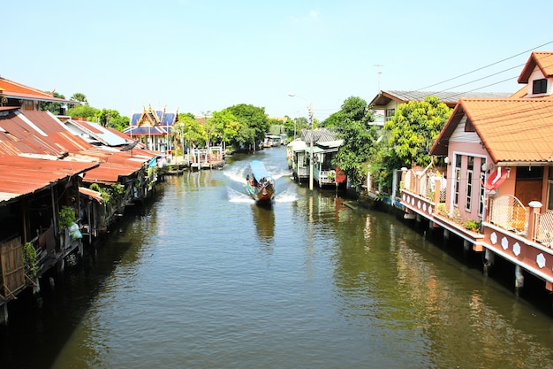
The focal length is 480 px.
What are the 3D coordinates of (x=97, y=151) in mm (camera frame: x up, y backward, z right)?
(1866, -27234, -10215)

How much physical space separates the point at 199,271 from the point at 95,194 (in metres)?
5.10

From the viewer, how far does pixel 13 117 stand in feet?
78.5

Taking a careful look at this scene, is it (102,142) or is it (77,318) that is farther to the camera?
(102,142)

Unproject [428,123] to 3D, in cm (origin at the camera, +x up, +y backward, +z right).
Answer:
(321, -2514, 799)

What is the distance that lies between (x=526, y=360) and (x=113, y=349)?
9.95 m

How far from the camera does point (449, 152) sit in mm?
20406

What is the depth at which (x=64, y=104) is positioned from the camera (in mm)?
47625

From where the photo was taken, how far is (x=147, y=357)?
1152cm

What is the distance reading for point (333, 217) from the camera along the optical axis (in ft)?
92.8

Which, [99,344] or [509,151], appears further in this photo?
[509,151]

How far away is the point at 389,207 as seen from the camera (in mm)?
29641

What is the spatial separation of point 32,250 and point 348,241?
1414 centimetres

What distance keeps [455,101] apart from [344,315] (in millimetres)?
21630

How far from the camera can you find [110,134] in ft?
126

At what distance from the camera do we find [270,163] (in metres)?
69.2

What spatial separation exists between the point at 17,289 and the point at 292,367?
22.4 ft

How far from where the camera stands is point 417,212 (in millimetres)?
22594

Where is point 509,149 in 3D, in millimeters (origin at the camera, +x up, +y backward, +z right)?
(1093, -15133, 7386)

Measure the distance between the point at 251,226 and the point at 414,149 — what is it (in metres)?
9.62

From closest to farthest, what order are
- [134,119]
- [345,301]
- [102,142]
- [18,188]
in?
[18,188], [345,301], [102,142], [134,119]

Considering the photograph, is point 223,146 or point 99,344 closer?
point 99,344

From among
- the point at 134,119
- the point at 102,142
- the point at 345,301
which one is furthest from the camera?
the point at 134,119
